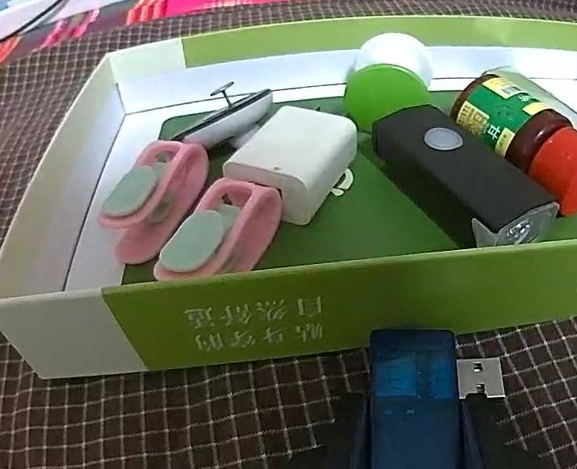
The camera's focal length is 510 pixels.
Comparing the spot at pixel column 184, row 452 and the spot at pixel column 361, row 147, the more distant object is the spot at pixel column 361, row 147.
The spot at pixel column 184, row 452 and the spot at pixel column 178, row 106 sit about 161 millimetres from each other.
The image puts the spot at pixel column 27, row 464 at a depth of 120 millimetres.
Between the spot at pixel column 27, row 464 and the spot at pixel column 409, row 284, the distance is 117 millimetres.
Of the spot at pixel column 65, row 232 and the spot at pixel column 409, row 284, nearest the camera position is the spot at pixel column 409, row 284.
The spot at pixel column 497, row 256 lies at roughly 107 millimetres from the camera.
